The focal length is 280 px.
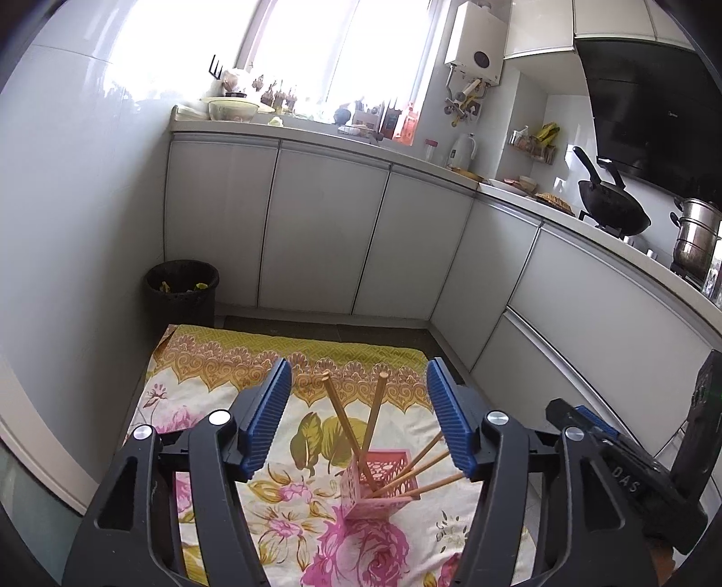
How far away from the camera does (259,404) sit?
0.089m

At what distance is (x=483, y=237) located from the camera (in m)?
1.027

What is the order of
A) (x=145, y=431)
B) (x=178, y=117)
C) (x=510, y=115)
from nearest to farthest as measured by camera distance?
(x=145, y=431) < (x=178, y=117) < (x=510, y=115)

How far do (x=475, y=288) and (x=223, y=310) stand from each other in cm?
103.4

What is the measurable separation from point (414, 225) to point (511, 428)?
1.062 meters

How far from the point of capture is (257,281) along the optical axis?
3.363 feet

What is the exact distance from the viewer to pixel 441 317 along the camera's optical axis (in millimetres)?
1263

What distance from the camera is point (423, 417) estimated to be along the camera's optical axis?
498mm

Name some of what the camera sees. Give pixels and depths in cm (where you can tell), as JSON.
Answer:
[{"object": "dark bin", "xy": [182, 289]}, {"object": "floral cloth", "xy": [217, 389], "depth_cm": 42.5}, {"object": "pink lattice holder", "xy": [381, 481]}, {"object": "chopsticks", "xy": [344, 420], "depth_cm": 28.8}]

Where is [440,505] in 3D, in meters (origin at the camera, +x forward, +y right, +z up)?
(0.333, 0.124, -0.328)

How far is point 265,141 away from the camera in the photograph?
0.780 metres

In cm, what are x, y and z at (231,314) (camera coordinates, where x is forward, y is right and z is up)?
(107.1, -53.9, -7.6)

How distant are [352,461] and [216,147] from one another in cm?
94.8

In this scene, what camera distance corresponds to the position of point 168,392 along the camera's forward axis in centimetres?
37.4

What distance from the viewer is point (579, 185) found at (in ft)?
2.448

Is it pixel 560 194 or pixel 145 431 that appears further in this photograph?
pixel 560 194

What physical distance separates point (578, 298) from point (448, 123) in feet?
4.202

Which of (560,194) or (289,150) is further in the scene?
(560,194)
